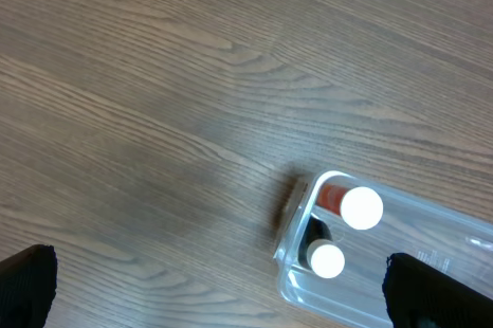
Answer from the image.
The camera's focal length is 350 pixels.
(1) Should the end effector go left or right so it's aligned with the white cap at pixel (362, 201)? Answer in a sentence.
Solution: To reach the white cap at pixel (362, 201), the hand has to go right.
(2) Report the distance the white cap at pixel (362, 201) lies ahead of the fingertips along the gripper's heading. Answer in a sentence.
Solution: The gripper's remaining advance to be level with the white cap at pixel (362, 201) is 15.9 centimetres.
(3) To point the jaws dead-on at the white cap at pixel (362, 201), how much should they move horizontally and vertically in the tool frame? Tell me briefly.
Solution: Move the gripper 11.6 centimetres right and 9.2 centimetres down.
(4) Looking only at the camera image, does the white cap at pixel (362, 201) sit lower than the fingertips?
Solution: No.
